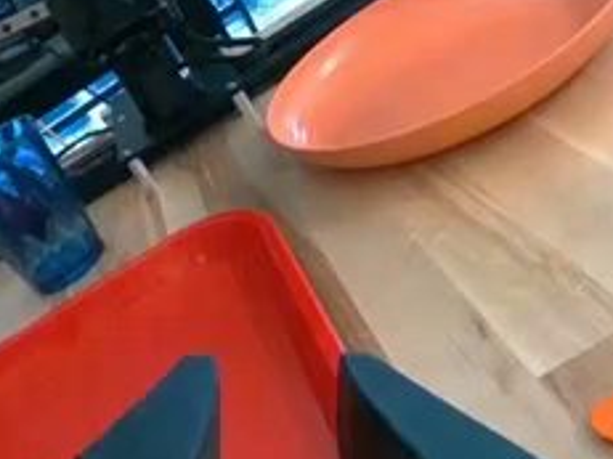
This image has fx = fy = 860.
Input: What's the length of the vector from the spot at (221, 168) to the spot at (540, 279) in m? Digits only.
Output: 0.336
Input: ok so the spot at (65, 444) and the spot at (293, 229), which one is further away from the camera in this shot
Output: spot at (293, 229)
Input: Measured from the camera, is the spot at (221, 168) farther than the spot at (555, 322)?
Output: Yes.
Input: Calculate the distance from the spot at (293, 229) to the spot at (404, 229). [m] Digits only.
Output: 0.085
